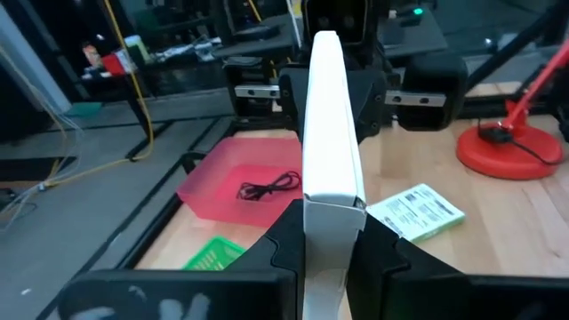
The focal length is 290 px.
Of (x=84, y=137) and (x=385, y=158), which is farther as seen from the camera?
(x=84, y=137)

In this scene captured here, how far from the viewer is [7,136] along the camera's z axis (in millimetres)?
3450

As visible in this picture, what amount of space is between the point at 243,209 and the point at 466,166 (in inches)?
15.60

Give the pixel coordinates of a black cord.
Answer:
(269,186)

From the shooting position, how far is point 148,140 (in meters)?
2.90

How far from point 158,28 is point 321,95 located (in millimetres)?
3925

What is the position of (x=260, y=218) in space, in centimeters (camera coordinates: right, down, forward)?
(-4.4, 9.0, 46.8)

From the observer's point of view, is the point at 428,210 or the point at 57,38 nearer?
the point at 428,210

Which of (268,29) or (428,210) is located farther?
(268,29)

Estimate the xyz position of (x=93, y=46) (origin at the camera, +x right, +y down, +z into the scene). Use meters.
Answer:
(-1.592, -0.955, 2.342)

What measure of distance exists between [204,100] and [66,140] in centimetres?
172.5

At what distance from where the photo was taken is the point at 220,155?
0.62 m

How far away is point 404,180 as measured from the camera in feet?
1.67

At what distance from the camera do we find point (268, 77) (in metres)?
0.25

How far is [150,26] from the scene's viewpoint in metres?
3.36

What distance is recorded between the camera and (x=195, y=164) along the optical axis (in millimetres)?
683

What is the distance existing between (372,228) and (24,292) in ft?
7.24

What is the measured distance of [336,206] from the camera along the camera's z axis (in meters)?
0.07
